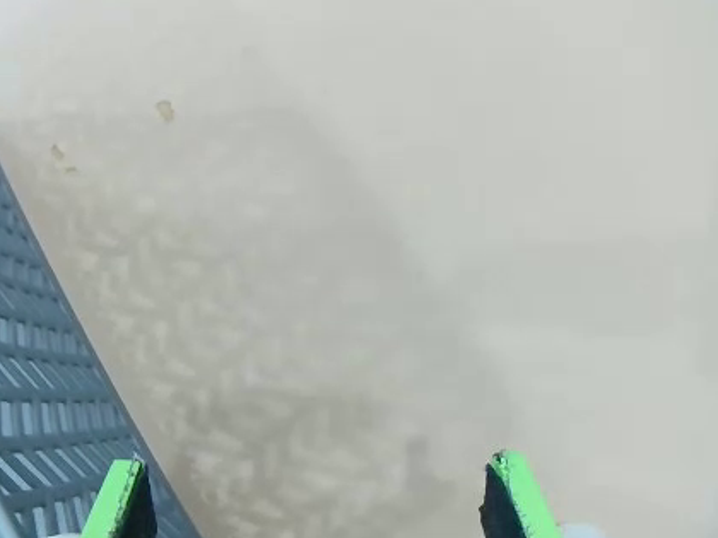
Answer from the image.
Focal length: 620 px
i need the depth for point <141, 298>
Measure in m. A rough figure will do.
0.26 m
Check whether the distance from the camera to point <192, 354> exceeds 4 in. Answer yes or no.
yes
